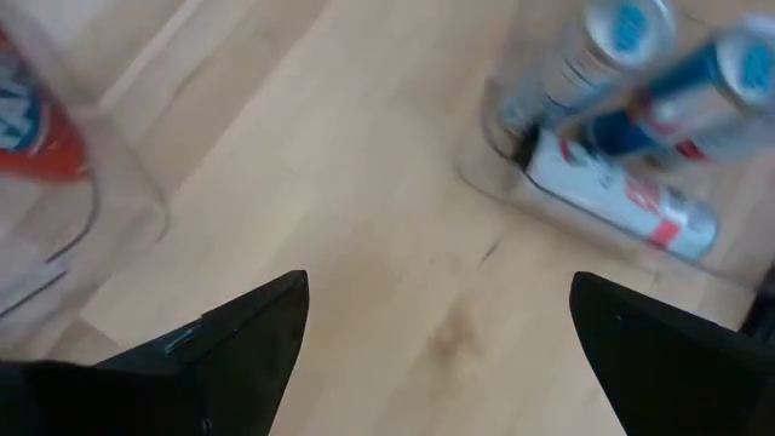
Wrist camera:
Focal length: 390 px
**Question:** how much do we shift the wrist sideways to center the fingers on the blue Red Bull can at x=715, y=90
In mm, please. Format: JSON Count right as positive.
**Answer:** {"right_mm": 189}

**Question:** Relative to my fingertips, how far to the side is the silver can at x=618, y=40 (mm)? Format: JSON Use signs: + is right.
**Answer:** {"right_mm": 116}

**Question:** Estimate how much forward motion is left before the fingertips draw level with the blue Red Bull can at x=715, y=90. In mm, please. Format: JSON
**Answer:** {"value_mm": 156}

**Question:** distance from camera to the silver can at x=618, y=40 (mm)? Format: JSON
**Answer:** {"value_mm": 217}

